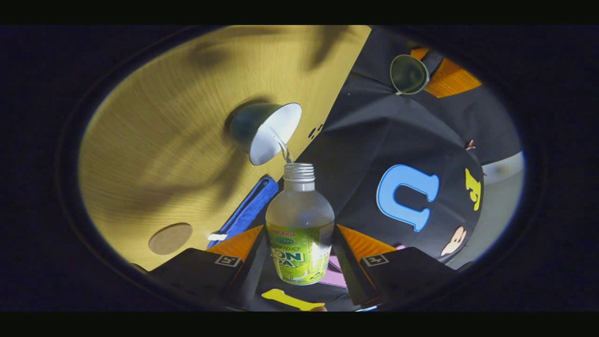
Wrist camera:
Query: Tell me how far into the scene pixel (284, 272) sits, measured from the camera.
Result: The camera is 118 mm from pixel (284, 272).
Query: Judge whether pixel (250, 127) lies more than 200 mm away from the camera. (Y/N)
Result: N
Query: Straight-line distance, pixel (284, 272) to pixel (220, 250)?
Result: Straight line: 76 mm.
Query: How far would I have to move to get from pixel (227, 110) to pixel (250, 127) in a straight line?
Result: roughly 41 mm
